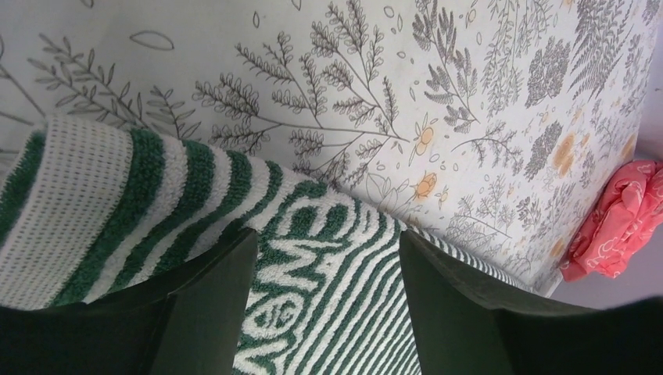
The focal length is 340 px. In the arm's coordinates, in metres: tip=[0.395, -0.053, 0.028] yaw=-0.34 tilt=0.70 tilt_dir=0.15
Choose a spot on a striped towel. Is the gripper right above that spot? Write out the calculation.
Striped towel: pixel (123, 201)
Spot straight below the gripper: (312, 222)
Gap right in the image ≈ -0.068 m
Gap up in the image ≈ 0.045 m
Image right, in the arm's axes = (cos(yaw), sin(yaw)) = (cos(-0.34), sin(-0.34)) = (0.943, -0.333)
Image up, in the arm's axes = (-sin(yaw), cos(yaw)) = (0.333, 0.943)
Move = gap right × image right + gap up × image up = -0.068 × (0.943, -0.333) + 0.045 × (0.333, 0.943) = (-0.049, 0.065) m
Target = tip + move = (0.395, -0.053) + (-0.049, 0.065) = (0.346, 0.012) m
Length of the move = √((-0.049)² + 0.065²) = 0.081 m
Lined up (within 0.02 m)? 0.081 ≥ 0.02, so no
